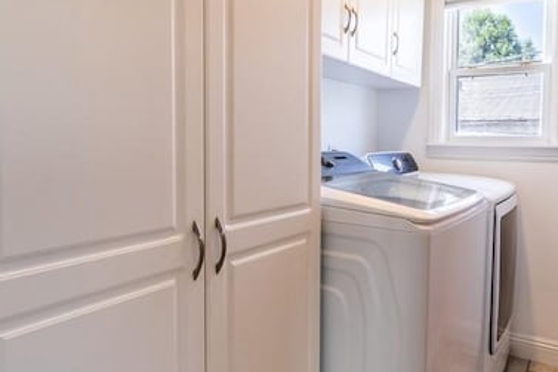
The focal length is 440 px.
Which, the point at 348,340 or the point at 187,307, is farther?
the point at 348,340

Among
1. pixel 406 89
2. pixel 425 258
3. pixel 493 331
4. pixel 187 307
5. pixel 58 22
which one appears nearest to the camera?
pixel 58 22

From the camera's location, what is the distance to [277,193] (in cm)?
120

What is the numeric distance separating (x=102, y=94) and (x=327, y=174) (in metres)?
1.18

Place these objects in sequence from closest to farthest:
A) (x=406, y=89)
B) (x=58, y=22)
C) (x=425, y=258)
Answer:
(x=58, y=22), (x=425, y=258), (x=406, y=89)

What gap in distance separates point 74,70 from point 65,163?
156 mm

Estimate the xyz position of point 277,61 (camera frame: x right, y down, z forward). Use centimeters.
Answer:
(0, -33, 117)

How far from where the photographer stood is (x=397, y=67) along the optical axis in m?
2.29

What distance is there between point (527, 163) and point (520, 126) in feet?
0.73

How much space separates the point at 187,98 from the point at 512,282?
6.89ft

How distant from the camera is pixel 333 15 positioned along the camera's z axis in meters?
1.77

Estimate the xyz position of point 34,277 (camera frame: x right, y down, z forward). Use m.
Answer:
(-0.38, 0.14, 0.75)

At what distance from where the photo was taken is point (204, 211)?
1004 millimetres

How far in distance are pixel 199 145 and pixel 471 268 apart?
3.59 feet

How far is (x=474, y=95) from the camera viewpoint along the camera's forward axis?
2.53 metres

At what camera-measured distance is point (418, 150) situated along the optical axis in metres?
2.68

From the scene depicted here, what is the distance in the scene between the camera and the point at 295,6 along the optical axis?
47.9 inches

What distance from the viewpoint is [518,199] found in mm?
2368

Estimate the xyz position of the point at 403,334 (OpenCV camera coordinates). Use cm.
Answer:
(36, 42, 126)

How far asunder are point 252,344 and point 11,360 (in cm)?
56

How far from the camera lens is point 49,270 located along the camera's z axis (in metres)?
0.77

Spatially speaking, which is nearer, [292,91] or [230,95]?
[230,95]

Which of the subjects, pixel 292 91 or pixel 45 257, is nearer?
pixel 45 257
